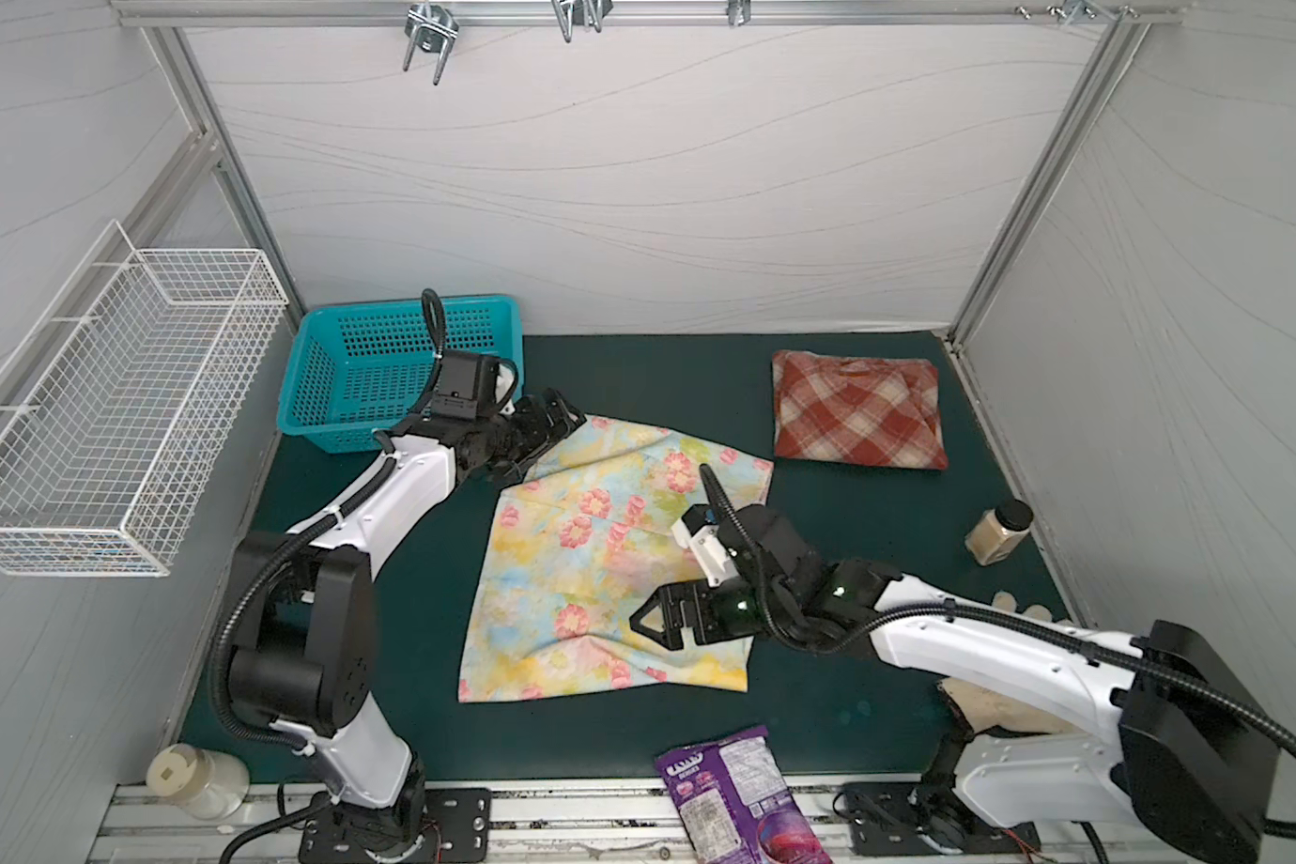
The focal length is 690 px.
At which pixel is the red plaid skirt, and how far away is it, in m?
(861, 408), 1.107 m
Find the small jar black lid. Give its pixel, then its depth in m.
(1002, 529), 0.901 m
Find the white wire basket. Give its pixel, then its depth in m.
(102, 439), 0.701 m
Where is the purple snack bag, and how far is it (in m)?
(748, 829), 0.725 m
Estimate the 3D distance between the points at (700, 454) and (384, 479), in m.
0.585
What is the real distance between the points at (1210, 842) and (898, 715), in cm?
41.0
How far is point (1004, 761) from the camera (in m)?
0.608
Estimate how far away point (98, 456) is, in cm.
69.0
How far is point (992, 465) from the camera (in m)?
1.076
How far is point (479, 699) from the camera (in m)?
0.825
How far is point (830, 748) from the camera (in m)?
0.808
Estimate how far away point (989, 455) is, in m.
1.104
